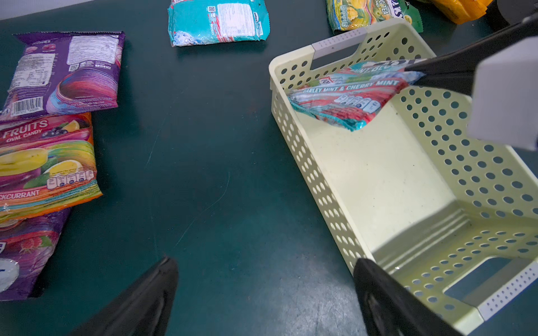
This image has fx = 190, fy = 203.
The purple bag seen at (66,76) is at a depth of 26 centimetres.
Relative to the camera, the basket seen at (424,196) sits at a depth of 27 centimetres.
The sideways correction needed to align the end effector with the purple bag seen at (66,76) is 27 centimetres left.
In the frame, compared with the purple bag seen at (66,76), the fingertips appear lower.
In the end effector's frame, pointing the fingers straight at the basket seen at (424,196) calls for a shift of 22 centimetres right and 7 centimetres down.
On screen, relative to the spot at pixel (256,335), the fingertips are higher.
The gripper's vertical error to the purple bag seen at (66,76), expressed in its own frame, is 7 centimetres up.
